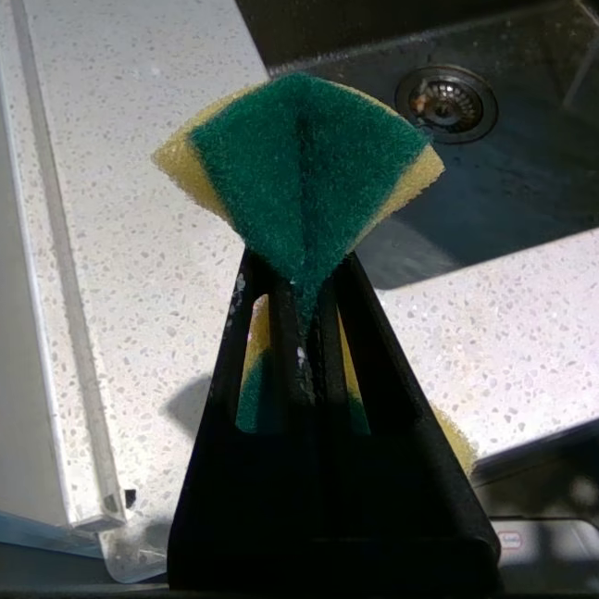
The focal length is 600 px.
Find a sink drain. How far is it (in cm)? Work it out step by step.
Position in the image: (447, 105)
Endpoints: (396, 104), (496, 104)
Size in the image = 496 - 396 = 100 px
Physical size ~ 11.8 cm
Depth = focal length * physical size / size in the image = 600 * 11.8 / 100 = 70.8 cm
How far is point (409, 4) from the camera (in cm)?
69.7
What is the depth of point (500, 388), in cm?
30.9
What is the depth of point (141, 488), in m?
0.293
